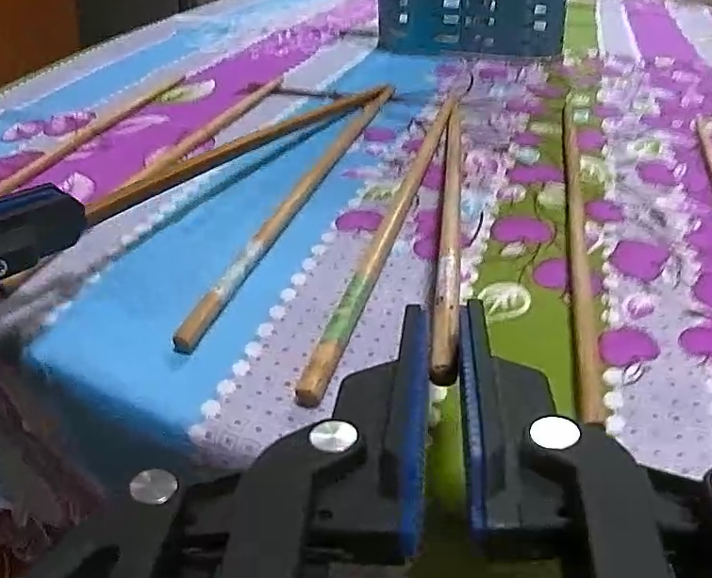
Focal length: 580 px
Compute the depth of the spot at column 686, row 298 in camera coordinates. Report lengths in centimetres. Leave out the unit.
17.1
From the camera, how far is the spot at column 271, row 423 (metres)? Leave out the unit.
0.148
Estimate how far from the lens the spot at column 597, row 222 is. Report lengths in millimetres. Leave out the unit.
213
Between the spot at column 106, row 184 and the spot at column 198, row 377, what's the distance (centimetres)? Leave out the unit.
14.8
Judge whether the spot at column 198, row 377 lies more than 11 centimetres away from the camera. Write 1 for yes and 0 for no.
1
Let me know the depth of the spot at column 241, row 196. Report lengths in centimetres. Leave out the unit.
24.7
